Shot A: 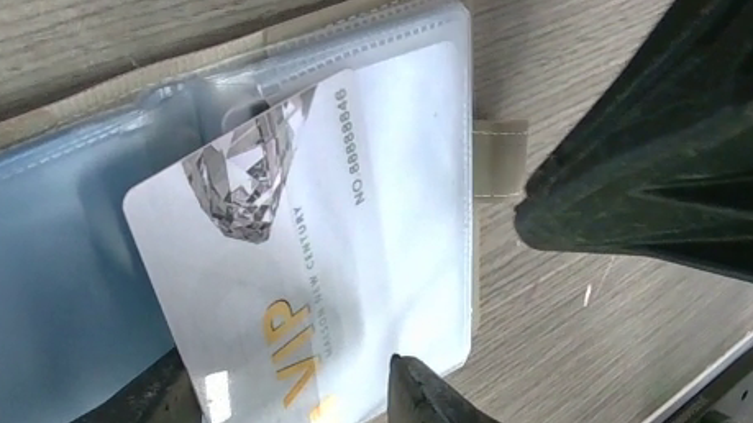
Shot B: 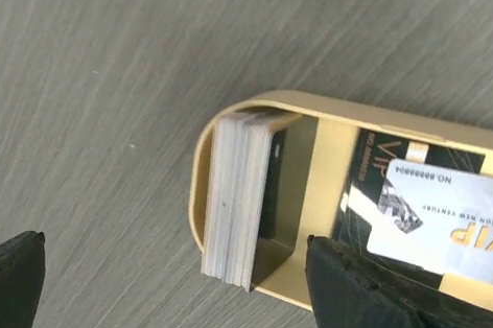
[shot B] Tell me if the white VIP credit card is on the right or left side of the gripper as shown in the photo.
right
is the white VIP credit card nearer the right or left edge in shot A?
left
